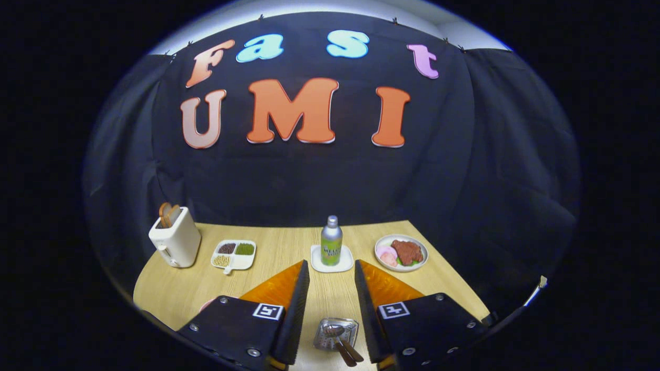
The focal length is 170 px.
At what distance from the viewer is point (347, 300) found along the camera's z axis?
0.357 metres

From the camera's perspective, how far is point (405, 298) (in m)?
0.070

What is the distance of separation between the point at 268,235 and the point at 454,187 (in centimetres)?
97.3

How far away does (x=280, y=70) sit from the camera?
516 mm

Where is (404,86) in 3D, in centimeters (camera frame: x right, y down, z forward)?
(30.9, -48.5, 56.4)

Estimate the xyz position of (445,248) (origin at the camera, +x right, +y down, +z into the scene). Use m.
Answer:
(0.736, 0.450, 0.850)

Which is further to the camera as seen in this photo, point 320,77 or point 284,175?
point 284,175

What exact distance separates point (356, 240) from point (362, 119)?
54.1 cm

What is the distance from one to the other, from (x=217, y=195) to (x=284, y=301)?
2.776ft

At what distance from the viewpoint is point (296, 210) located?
782mm

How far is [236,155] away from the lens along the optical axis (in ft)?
2.145

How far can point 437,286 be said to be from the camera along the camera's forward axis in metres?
0.361

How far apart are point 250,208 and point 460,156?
3.627ft

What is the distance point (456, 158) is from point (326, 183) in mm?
688

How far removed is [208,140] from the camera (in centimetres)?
60.9

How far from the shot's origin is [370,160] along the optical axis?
703mm

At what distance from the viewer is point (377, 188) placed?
0.764 metres

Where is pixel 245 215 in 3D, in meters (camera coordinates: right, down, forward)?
(-0.426, 0.169, 0.781)

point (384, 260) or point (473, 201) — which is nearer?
point (384, 260)

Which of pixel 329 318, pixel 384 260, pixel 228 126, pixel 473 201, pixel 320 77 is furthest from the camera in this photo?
pixel 473 201

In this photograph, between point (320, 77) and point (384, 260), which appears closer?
point (384, 260)

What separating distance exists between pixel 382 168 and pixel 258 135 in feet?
1.769

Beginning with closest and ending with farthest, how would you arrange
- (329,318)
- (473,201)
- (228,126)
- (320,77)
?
(329,318) → (320,77) → (228,126) → (473,201)
